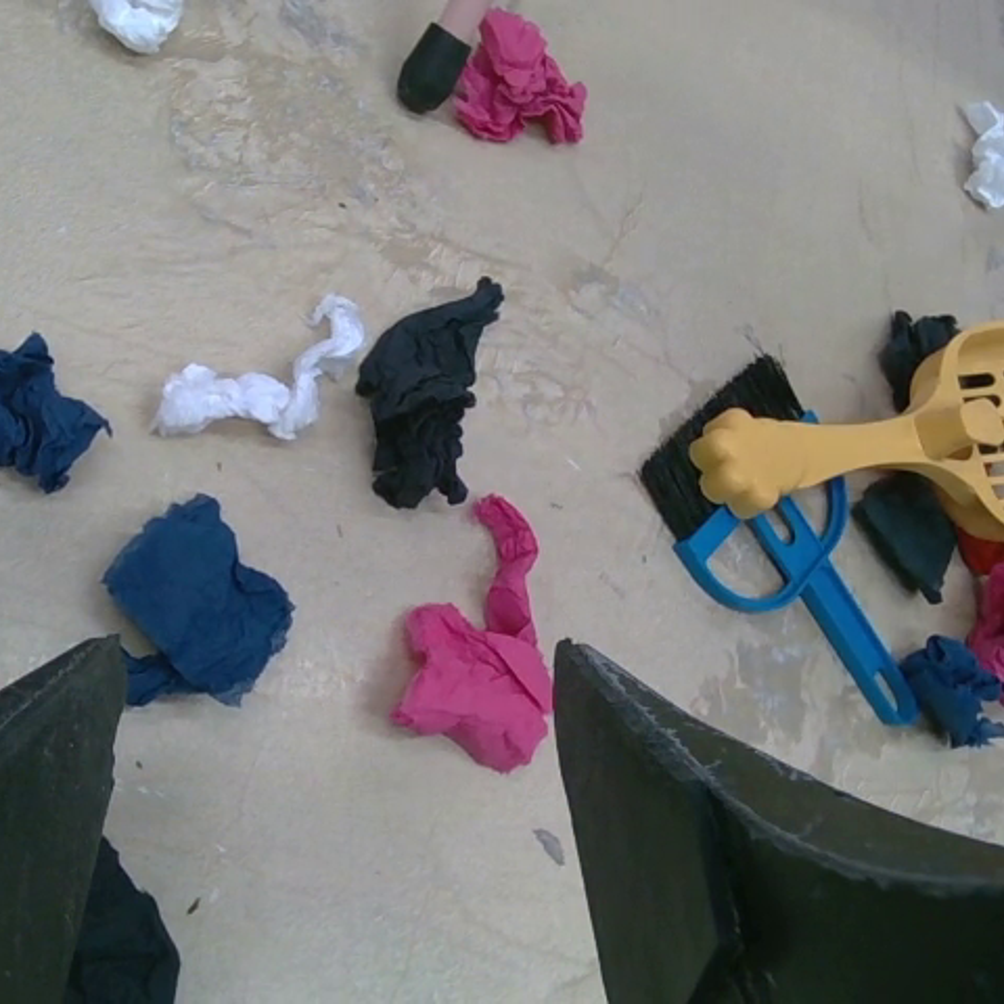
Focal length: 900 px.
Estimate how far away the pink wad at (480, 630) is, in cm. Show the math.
Actual span: about 4.1 cm
Endpoints: (406, 619), (537, 639)
Span in the image = sqrt((537 - 406)^2 + (639 - 619)^2) = 133 px
Distance = focal length * actual span / span in the image = 900 * 4.1 / 133 = 27.7 cm
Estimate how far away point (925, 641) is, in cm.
39.5
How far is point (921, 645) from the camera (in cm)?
39.3
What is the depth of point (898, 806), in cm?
35.9
